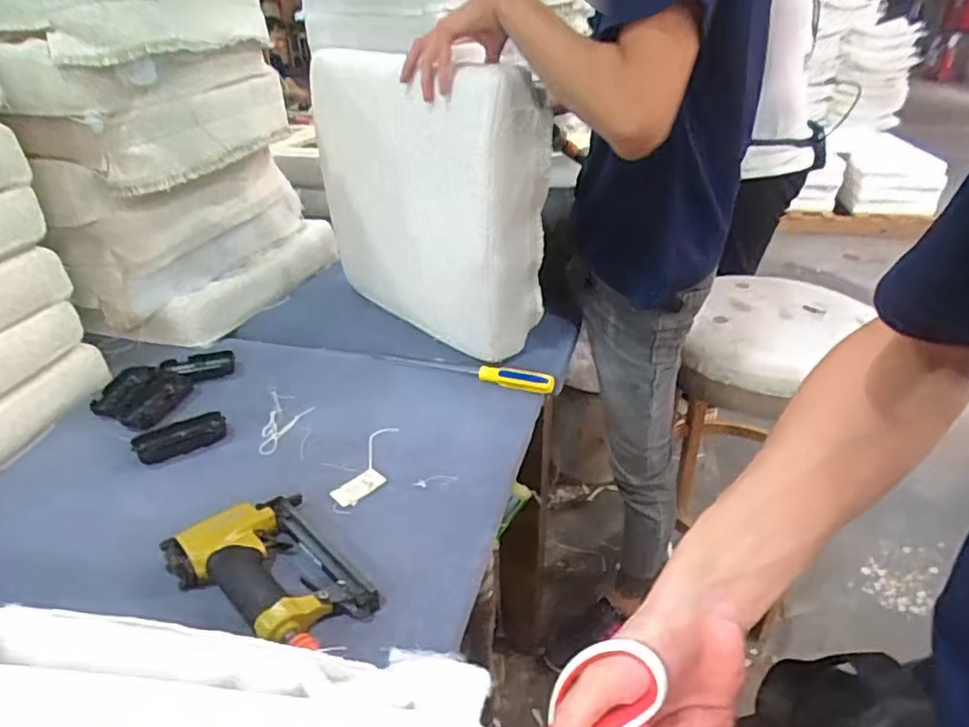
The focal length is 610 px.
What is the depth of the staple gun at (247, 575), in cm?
60.6
